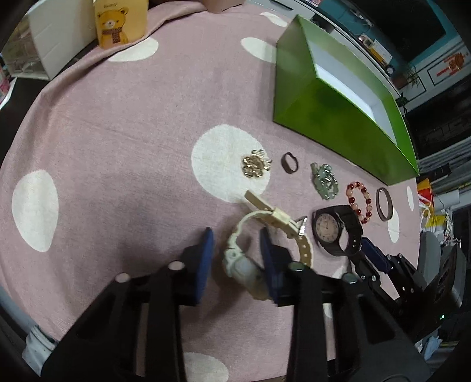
[request] Which of the black watch or the gold brooch would a wiper moving downward from the image's top border reach sooner?
[reply] the gold brooch
[request] If a grasp were aimed at the exact centre of this view, on which side of the gripper would the black watch be, right or left?
[reply] right
